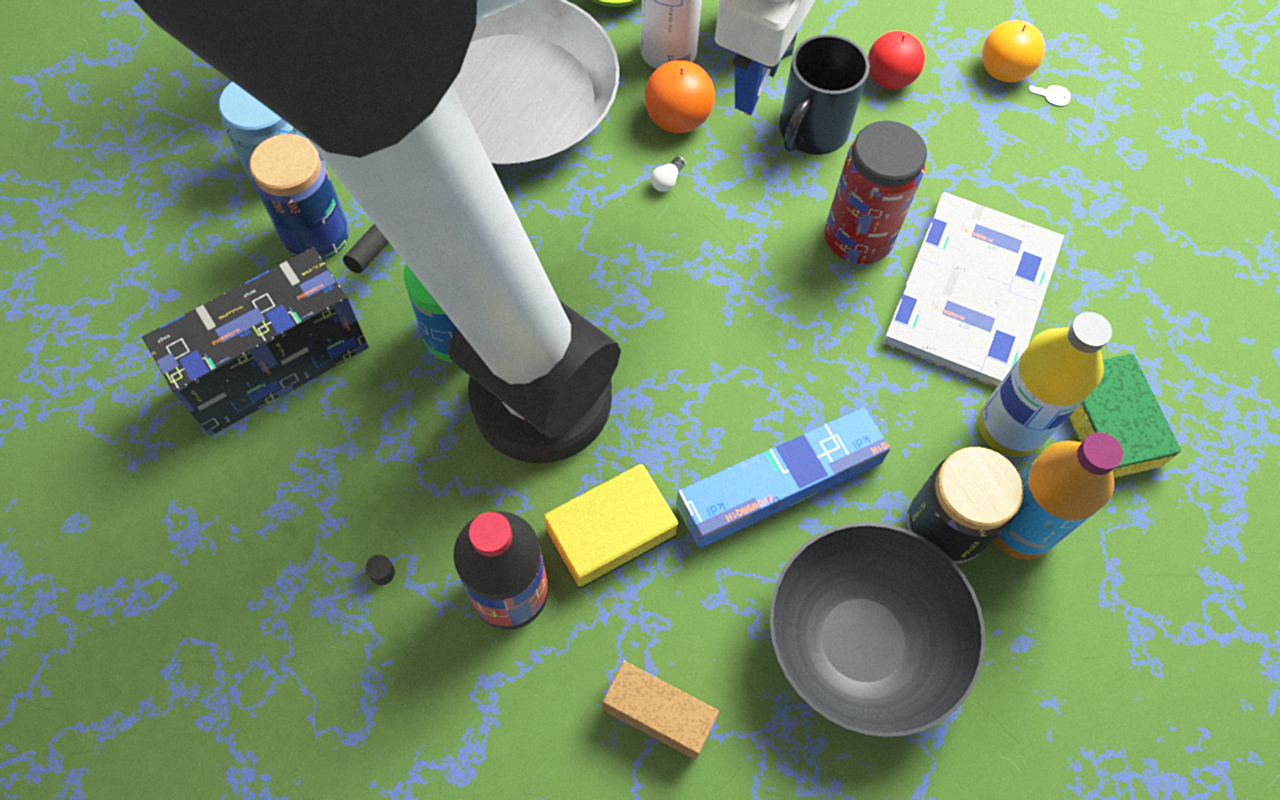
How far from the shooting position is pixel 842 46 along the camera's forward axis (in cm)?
109.8

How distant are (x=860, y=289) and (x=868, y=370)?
9.2 cm

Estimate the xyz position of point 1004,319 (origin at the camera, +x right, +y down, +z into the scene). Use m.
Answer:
(0.357, -0.079, 1.044)

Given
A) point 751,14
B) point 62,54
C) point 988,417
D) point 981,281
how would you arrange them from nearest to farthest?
1. point 751,14
2. point 988,417
3. point 981,281
4. point 62,54

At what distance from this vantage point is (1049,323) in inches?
41.81

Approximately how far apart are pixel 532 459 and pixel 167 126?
56.2 centimetres

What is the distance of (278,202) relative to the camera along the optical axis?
97.8cm

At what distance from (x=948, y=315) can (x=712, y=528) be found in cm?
33.1

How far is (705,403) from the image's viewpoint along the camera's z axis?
101.6cm

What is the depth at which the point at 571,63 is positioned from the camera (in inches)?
46.75

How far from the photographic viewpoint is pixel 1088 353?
85.3 cm

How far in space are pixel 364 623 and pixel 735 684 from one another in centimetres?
32.2

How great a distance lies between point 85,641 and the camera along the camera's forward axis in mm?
906

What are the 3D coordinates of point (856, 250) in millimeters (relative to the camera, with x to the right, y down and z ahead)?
(215, -149, 1060)

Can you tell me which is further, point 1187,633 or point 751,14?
point 1187,633

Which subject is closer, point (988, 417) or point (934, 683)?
point (934, 683)

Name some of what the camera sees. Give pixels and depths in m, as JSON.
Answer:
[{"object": "bottle", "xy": [502, 569], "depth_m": 0.803}, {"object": "cap", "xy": [380, 569], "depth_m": 0.919}]

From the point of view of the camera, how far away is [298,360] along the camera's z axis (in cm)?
97.8
